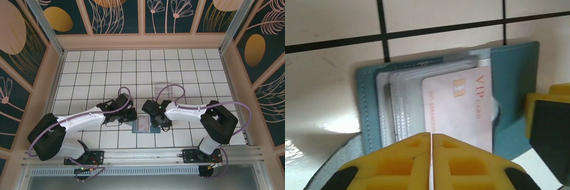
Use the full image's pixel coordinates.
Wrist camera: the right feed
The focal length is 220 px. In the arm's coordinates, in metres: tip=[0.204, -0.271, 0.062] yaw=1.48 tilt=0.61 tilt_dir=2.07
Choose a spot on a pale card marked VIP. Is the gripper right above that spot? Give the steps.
Pale card marked VIP: pixel (457, 106)
Spot straight below the gripper: (392, 110)
Gap right in the picture ≈ 0.048 m
Gap up in the picture ≈ -0.005 m
Picture right, in the arm's axes = (cos(yaw), sin(yaw)) = (cos(1.48), sin(1.48)) = (0.091, 0.996)
Picture up, in the arm's axes = (-sin(yaw), cos(yaw)) = (-0.996, 0.091)
Move = gap right × picture right + gap up × picture up = 0.048 × (0.091, 0.996) + (-0.005) × (-0.996, 0.091) = (0.009, 0.047) m
Target = tip + move = (0.204, -0.271) + (0.009, 0.047) = (0.213, -0.224) m
Length of the move = √(0.009² + 0.047²) = 0.048 m
Lined up (within 0.02 m)? 0.048 ≥ 0.02, so no
